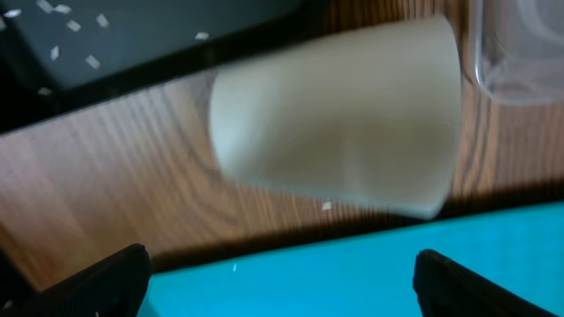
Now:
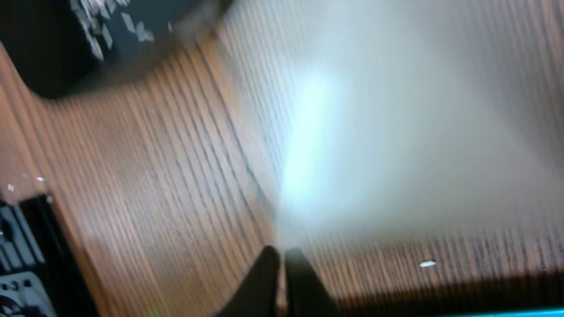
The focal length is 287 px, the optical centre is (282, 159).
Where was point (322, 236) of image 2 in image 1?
[248, 188]
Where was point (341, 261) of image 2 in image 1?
[263, 207]
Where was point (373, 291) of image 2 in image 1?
[286, 227]
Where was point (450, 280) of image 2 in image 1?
[341, 217]
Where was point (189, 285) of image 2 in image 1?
[121, 233]
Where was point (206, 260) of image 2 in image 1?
[138, 210]
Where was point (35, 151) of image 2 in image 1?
out of view
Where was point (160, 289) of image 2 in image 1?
[89, 238]
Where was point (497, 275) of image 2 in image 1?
[371, 212]
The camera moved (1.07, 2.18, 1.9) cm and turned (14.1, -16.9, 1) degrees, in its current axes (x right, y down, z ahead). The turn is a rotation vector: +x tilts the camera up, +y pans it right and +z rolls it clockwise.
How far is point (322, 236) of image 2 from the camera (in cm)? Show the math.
In image 1: (248, 188)
Lens distortion: small
Corrected for the turn = (248, 188) rotated by (-14.1, 16.9, -1) degrees = (336, 264)
Shift in y = 264 - 236 = 28 px
Pixels from centre = 264 - 159 = 105 px
Depth = (focal length × move down - pixels from centre × move ahead) / shift = (287 × 2.18 - 105 × 1.9) / 28 = (625.66 - 199.5) / 28 = 426.16 / 28 = 15.2 cm
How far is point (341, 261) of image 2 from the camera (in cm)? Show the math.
In image 1: (263, 207)
Lens distortion: small
Corrected for the turn = (263, 207) rotated by (-14.1, 16.9, -1) degrees = (353, 287)
Shift in y = 287 - 261 = 26 px
Pixels from centre = 287 - 159 = 128 px
Depth = (focal length × move down - pixels from centre × move ahead) / shift = (287 × 2.18 - 128 × 1.9) / 26 = (625.66 - 243.2) / 26 = 382.46 / 26 = 14.7 cm
